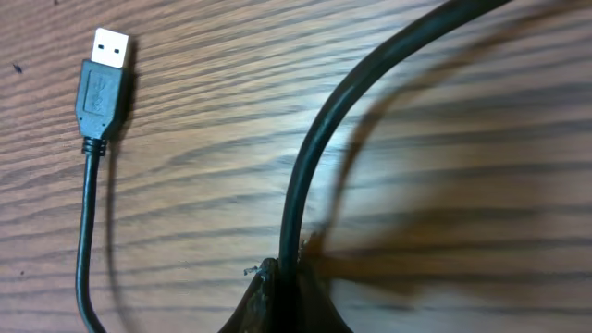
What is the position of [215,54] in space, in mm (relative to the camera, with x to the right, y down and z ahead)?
(-28, -39, 106)

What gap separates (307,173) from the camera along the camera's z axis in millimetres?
81

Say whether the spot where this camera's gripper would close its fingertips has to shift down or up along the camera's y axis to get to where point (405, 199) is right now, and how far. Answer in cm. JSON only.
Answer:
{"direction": "up", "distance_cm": 2.5}

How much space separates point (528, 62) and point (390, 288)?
2.93 inches

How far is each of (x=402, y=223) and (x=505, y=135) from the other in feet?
0.12

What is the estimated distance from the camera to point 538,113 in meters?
0.08

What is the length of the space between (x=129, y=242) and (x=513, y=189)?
14.1 cm

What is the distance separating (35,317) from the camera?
15.5 centimetres

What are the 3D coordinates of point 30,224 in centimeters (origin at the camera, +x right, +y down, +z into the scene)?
(-13.1, 3.0, 14.8)

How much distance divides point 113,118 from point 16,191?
0.08 meters

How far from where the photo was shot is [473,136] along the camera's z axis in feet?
0.27

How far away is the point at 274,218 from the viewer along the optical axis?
105 millimetres

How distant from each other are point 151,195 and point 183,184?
17 millimetres

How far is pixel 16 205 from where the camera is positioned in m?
0.15

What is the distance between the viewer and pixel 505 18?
0.08 metres

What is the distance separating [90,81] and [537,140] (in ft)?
0.49

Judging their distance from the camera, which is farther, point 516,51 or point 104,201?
point 104,201

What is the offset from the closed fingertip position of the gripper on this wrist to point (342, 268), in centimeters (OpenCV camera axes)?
(1.7, -0.1, 0.4)

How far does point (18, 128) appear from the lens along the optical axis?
14.4cm

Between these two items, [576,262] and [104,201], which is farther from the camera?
[104,201]

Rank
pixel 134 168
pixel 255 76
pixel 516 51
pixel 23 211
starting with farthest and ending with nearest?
pixel 23 211 → pixel 134 168 → pixel 255 76 → pixel 516 51

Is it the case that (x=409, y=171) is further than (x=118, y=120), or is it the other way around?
(x=118, y=120)

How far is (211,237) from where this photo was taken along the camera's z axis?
0.11m

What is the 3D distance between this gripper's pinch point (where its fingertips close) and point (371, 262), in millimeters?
25

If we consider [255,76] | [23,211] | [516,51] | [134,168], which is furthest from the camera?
[23,211]

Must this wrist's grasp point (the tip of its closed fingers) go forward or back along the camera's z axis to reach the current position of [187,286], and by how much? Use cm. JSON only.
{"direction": "forward", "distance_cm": 2.6}

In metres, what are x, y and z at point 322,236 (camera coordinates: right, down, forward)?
(0.010, 0.024, 0.100)
